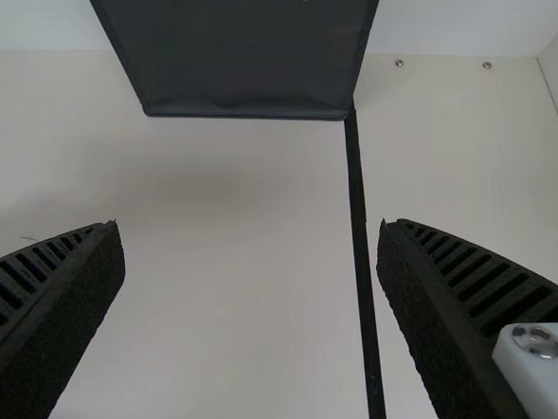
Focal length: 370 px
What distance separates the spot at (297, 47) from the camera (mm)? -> I'd estimate 433 millimetres.
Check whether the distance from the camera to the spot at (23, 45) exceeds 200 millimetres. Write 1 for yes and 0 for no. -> 1
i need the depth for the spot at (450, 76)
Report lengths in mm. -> The depth is 587 millimetres.
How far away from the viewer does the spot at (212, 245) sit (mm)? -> Its depth is about 457 millimetres.
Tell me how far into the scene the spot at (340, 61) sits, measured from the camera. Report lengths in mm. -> The camera is 450 millimetres from the spot at (340, 61).
